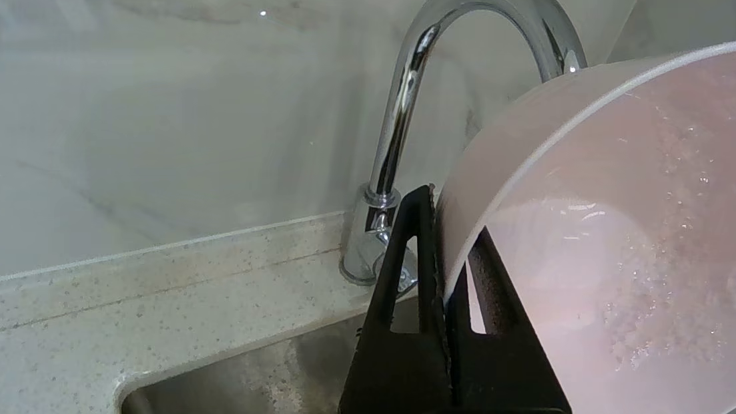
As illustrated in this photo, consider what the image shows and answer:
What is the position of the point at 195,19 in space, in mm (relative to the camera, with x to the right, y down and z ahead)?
(-137, -150, 357)

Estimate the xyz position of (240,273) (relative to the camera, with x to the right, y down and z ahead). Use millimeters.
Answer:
(-152, 80, 527)

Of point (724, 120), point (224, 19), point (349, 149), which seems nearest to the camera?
point (724, 120)

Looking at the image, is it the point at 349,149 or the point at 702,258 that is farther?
the point at 349,149

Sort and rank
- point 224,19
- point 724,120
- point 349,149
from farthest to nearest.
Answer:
1. point 349,149
2. point 224,19
3. point 724,120

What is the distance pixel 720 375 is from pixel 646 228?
2.15 inches

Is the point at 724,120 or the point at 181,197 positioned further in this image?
the point at 181,197

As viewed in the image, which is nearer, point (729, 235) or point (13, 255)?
point (729, 235)

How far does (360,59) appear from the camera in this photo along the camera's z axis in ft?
1.444

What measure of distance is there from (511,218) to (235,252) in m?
0.420

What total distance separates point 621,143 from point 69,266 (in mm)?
494

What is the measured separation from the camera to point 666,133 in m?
0.136

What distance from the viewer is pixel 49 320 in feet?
1.455

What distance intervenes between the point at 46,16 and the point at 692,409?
1.410ft

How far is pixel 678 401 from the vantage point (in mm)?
140

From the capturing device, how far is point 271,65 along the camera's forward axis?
1.333ft

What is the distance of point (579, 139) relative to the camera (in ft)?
0.464

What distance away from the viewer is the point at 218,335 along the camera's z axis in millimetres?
452

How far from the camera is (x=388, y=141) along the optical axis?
44.2cm

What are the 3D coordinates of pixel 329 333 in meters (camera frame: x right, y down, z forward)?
(-0.041, 0.138, 0.470)

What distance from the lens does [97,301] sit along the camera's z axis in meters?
0.462

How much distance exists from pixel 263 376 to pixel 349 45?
34.6 cm

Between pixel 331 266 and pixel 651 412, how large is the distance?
437 mm
